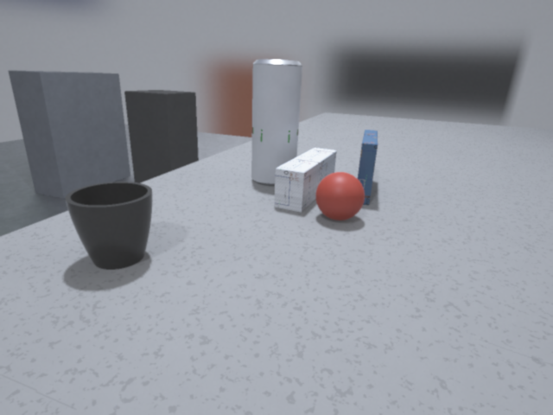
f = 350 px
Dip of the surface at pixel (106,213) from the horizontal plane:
87 degrees
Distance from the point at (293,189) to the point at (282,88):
4.4in
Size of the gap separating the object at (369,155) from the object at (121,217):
7.8in
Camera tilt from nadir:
69 degrees
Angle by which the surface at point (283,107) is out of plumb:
0 degrees
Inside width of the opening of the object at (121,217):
1.7in
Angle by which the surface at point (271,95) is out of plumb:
0 degrees
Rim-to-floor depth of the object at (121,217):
1.7in
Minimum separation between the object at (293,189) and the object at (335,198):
0.5in
